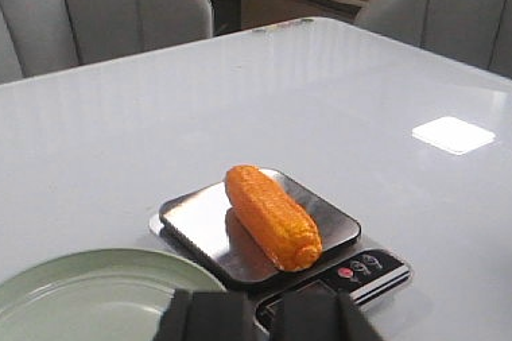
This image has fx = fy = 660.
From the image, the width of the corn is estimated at four centimetres.
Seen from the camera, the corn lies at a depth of fifty centimetres.
